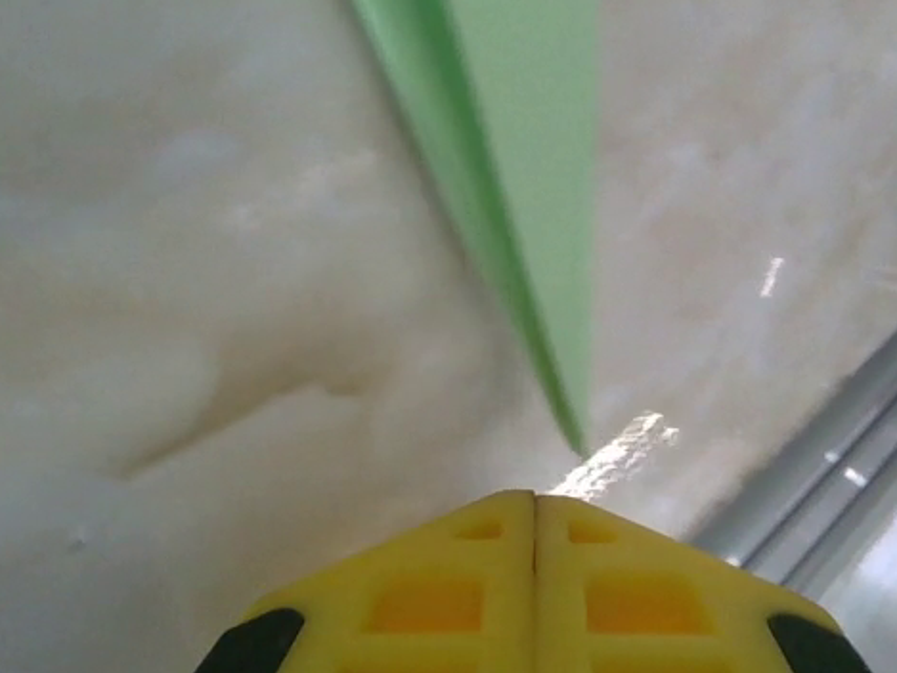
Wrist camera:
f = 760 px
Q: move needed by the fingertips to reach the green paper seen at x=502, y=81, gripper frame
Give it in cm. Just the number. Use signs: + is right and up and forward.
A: -0.3, 5.5, 0.5
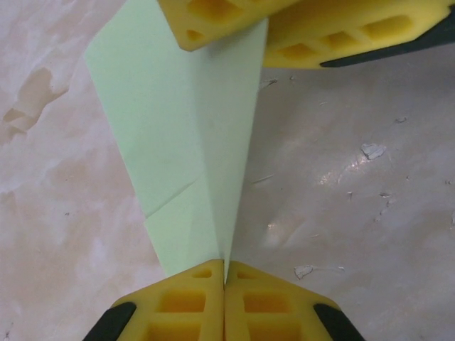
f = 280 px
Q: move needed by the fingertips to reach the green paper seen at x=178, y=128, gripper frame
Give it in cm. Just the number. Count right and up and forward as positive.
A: -2.2, 3.4, 5.4
